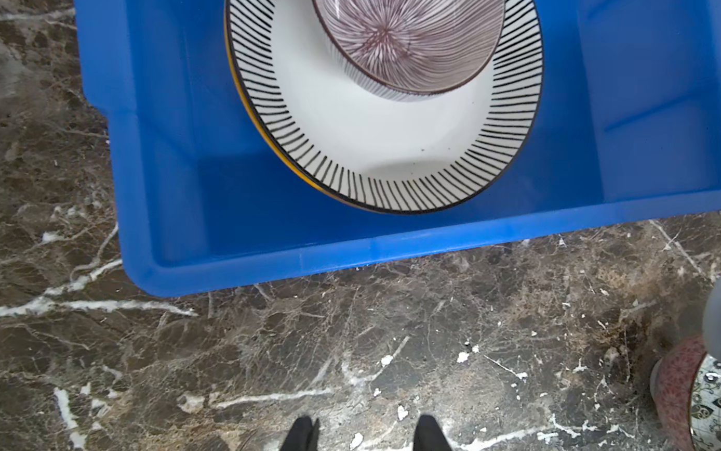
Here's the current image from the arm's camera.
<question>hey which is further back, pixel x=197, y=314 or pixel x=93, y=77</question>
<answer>Pixel x=197, y=314.</answer>
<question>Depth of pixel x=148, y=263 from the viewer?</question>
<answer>14.9 centimetres.</answer>
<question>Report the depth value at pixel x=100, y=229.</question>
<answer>23.3 centimetres.</answer>
